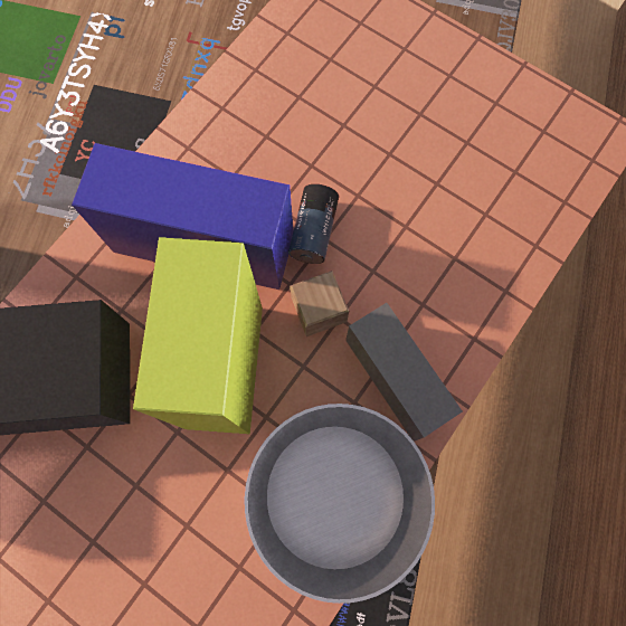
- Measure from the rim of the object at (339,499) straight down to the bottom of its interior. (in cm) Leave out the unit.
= 6.9
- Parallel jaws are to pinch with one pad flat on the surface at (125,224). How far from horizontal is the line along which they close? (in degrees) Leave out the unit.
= 0
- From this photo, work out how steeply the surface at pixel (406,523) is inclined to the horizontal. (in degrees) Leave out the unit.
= 84
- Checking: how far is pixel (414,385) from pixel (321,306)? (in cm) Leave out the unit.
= 7.8
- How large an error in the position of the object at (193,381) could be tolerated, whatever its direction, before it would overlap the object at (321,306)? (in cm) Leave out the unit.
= 2.1
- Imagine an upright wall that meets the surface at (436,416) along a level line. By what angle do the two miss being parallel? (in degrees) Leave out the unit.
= 90
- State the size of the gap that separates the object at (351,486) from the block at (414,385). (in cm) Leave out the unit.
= 1.3
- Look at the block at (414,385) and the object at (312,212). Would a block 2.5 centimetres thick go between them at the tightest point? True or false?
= true
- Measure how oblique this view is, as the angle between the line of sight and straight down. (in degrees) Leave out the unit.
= 15
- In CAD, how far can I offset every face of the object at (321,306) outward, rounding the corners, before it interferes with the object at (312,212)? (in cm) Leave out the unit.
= 1.4
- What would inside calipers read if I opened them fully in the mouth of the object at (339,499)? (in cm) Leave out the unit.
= 9.7
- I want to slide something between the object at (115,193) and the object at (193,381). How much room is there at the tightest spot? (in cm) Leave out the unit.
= 1.5
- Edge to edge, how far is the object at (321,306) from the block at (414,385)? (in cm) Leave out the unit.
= 1.0
